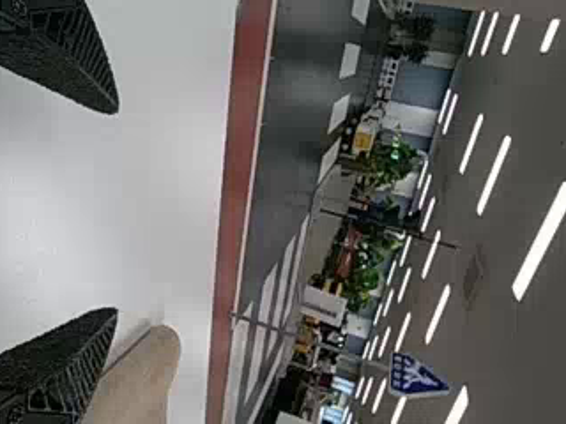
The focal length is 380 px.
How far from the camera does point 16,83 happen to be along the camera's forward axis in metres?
0.21

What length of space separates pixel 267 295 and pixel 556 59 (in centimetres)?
459.6

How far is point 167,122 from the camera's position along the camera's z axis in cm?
36.4

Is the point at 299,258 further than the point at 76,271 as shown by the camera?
Yes

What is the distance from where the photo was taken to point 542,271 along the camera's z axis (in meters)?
3.62

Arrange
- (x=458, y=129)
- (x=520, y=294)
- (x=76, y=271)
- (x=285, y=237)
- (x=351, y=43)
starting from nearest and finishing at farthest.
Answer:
(x=76, y=271) < (x=520, y=294) < (x=285, y=237) < (x=351, y=43) < (x=458, y=129)

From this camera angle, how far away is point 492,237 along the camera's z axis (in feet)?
16.84

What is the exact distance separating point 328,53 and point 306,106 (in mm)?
876

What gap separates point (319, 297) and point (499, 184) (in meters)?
3.77

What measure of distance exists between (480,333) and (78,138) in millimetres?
5274

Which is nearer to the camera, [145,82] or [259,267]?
[145,82]

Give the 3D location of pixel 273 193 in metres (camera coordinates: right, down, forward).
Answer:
(-0.103, -0.191, 3.930)

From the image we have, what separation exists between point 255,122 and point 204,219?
100.32 inches

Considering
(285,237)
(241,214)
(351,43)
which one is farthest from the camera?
(351,43)

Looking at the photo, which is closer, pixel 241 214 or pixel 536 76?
pixel 241 214

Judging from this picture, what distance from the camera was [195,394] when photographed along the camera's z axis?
2.180 feet

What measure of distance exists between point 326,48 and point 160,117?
466.5cm

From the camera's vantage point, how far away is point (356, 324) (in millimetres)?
11382

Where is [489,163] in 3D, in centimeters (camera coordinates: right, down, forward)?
(330.6, -78.3, 622.9)

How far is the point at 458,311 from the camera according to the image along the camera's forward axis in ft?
18.42

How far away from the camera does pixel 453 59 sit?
11.03 metres

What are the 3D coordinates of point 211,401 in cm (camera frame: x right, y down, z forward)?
(-71.5, 189.3, 377.9)

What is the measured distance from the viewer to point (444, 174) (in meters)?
9.11
